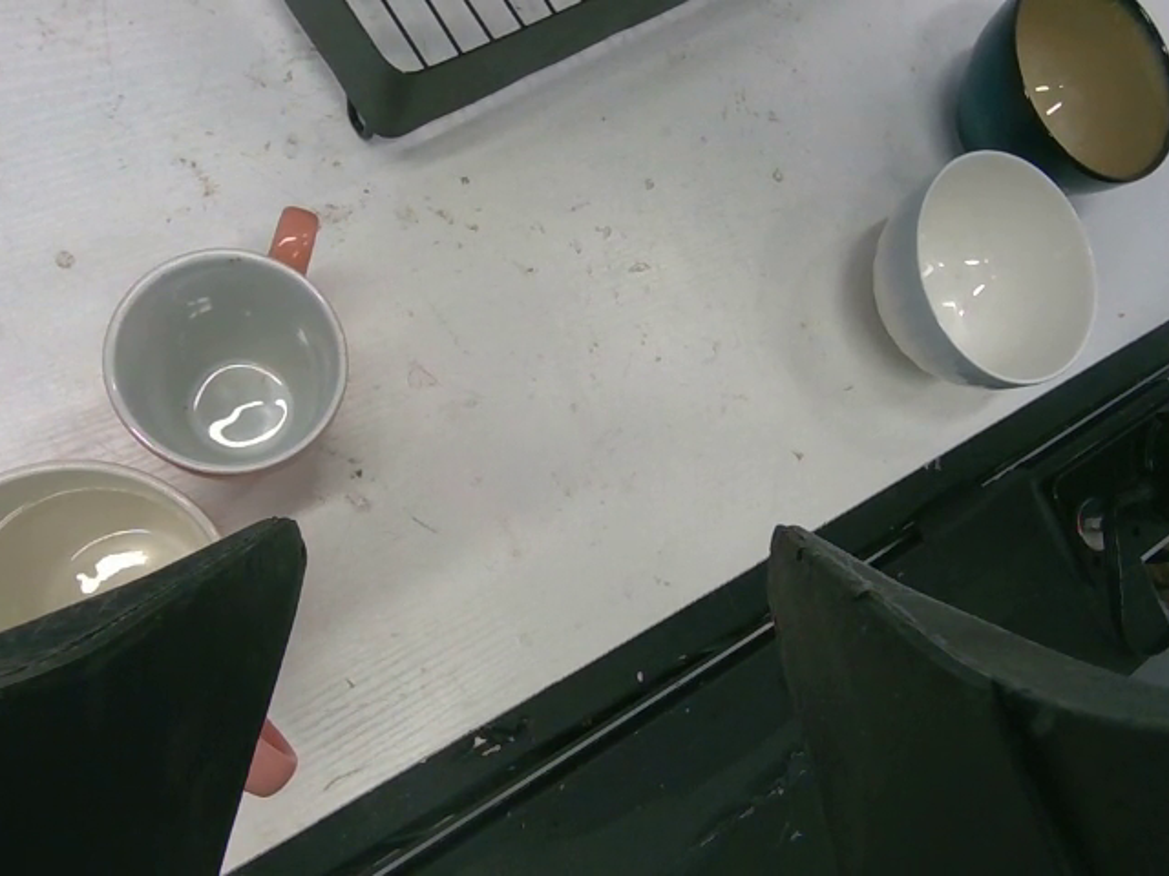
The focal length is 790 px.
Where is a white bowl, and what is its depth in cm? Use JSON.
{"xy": [987, 269], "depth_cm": 42.6}
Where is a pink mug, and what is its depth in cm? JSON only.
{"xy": [225, 362], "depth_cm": 31.0}
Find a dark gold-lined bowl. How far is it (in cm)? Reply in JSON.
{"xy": [1069, 83], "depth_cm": 46.0}
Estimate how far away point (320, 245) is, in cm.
33.5
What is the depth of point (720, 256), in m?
0.40
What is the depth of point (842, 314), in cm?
42.5
